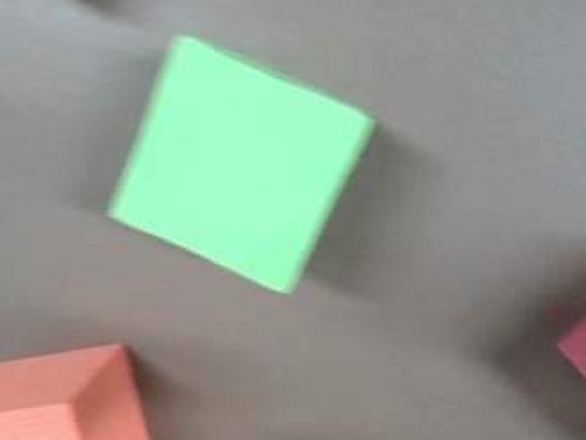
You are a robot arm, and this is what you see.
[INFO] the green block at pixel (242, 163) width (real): 6.2 centimetres
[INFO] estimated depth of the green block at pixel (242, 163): 20.6 centimetres
